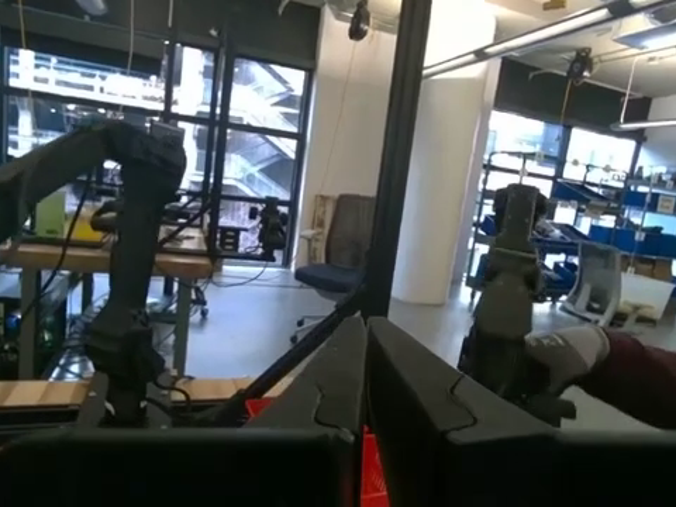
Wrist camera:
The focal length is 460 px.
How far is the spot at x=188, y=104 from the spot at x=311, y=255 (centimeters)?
roughly 167 cm
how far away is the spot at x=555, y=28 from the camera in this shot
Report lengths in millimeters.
roughly 3039 mm
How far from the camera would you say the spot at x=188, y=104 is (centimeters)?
roughly 388 cm
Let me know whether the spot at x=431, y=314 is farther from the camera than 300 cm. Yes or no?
yes
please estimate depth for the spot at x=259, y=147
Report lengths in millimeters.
roughly 4620 mm
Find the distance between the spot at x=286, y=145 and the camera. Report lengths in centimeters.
roughly 466 cm
